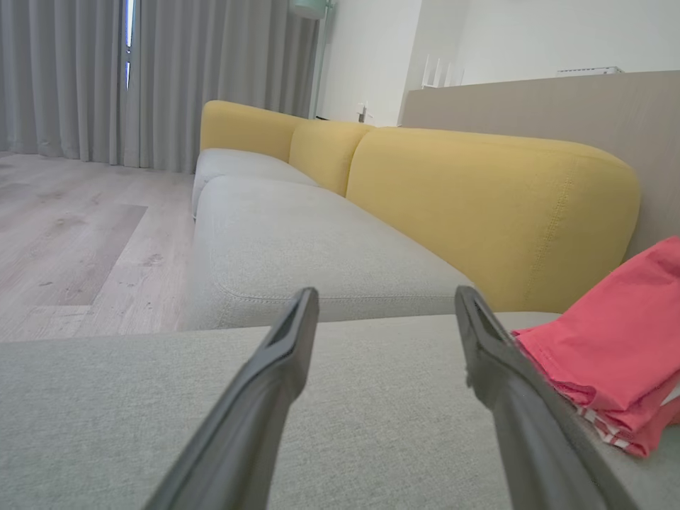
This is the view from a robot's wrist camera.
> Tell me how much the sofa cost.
I can't tell the sofa's price from a photo.
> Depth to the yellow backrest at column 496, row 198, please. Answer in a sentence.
The picture puts the yellow backrest at column 496, row 198 at a depth of 0.76 m.
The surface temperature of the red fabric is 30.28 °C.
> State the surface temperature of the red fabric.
30.28 °C
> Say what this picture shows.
A gripper's two dark grey fingers reach over a light grey seat, with a yellow-backed sofa ahead and folded red fabric on the right.
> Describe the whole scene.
The view is from low over a grey cushioned seat, looking along a sofa with grey cushions and yellow backrests. Pale wood-look flooring lies to the left, and long grey curtains hang in the background. A folded piece of red fabric rests on the seat at the right, in front of a beige panel and white walls.
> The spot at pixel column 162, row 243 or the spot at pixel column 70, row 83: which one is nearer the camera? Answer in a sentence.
Out of the spot at pixel column 162, row 243 and the spot at pixel column 70, row 83, closest to the camera is the spot at pixel column 162, row 243.
